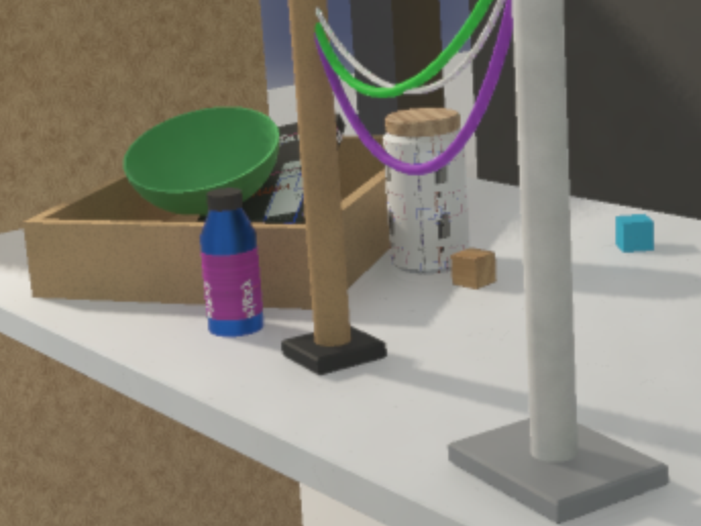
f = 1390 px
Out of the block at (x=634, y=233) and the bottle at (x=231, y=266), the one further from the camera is the block.
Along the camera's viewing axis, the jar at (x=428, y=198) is 1.3 m out.
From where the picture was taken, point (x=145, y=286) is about 1.3 m away.
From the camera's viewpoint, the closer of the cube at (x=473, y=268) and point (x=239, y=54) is the cube at (x=473, y=268).
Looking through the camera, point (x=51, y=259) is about 1.3 m away.
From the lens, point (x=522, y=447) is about 0.9 m away.
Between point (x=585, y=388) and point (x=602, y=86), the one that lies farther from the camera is point (x=602, y=86).
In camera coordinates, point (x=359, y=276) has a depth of 1.3 m.
